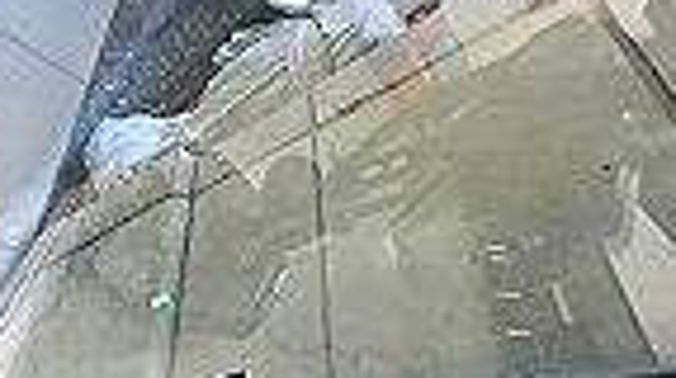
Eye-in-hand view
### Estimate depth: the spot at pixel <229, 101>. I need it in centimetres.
approx. 108.0 cm

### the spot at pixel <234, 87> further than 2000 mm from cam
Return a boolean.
false

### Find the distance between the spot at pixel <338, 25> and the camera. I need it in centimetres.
approx. 90.2 cm

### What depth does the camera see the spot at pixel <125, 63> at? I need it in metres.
approx. 1.555 m

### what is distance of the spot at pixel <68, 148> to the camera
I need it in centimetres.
approx. 140.2 cm

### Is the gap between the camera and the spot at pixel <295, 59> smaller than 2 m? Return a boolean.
true

